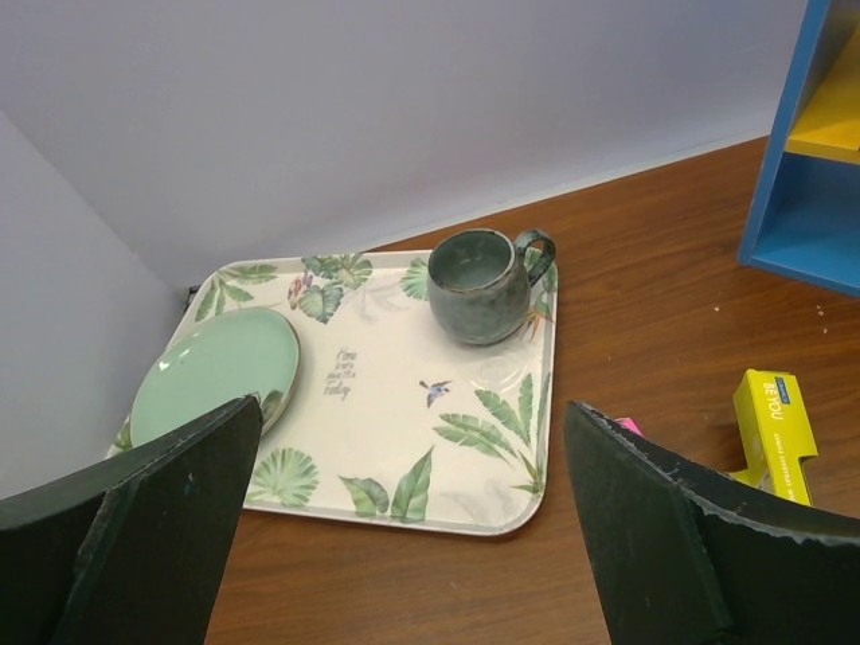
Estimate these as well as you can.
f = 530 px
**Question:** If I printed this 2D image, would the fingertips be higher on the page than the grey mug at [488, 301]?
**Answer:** No.

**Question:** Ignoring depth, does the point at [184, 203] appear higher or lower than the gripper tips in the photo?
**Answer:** In the photo, the point at [184, 203] appears higher than the gripper tips.

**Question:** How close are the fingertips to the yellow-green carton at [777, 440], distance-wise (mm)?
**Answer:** approx 294mm

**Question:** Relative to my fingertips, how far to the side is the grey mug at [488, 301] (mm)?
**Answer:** Close to 53mm right.

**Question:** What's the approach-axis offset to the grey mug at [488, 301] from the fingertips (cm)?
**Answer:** 23.8cm from the fingertips.

